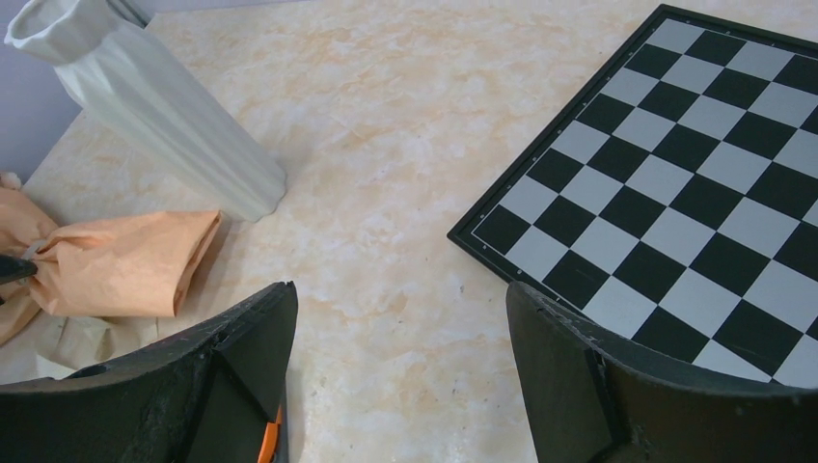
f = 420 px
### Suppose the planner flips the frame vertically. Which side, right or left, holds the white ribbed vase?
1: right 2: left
2: left

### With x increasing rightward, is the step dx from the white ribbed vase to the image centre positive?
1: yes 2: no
1: yes

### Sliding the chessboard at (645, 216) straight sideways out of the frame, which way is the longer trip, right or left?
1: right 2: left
2: left

